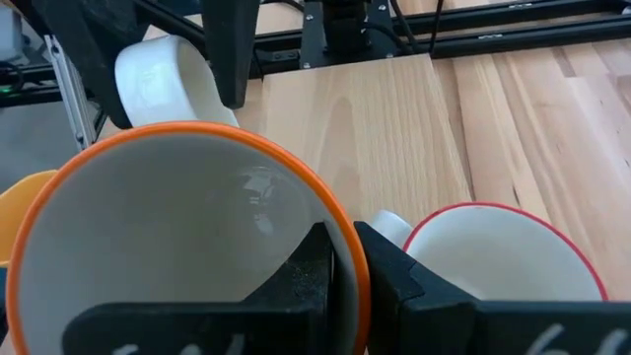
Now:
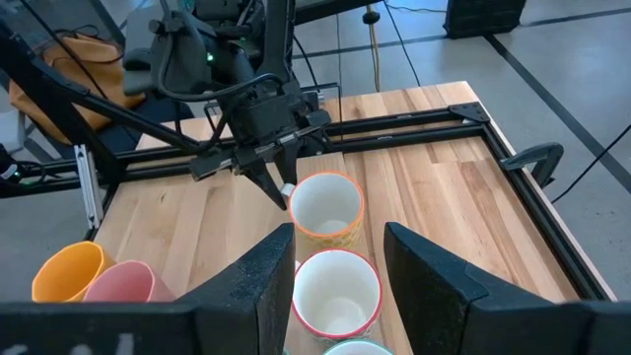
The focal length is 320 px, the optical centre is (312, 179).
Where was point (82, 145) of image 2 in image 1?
[53, 35]
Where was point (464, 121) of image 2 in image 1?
[625, 11]
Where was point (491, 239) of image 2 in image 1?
out of view
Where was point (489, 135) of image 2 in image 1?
out of view
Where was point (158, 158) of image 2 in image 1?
hidden
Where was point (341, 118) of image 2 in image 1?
[419, 8]
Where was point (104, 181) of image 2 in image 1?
[96, 92]
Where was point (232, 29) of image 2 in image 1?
moved
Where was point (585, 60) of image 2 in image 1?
out of view
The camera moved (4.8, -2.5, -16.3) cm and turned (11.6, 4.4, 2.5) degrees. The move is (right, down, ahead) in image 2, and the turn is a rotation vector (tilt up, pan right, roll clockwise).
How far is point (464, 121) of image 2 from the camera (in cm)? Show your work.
In image 1: (625, 11)
Lens distortion: small
Corrected for the turn = (625, 11) rotated by (-11.6, -4.4, -2.5) degrees = (554, 84)
Disparity in x = 554 − 464 = 90 px
Pixels from centre = 554 − 312 = 242 px
Depth = (focal length × move right − pixels from centre × move ahead) / disparity = (320 × 4.8 − 242 × (-16.3)) / 90 = (1536 − (-3944.6)) / 90 = 5480.6 / 90 = 60.9 cm
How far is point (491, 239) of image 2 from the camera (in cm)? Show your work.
In image 1: out of view, so can't triangulate
Depth ≈ 46.5 cm
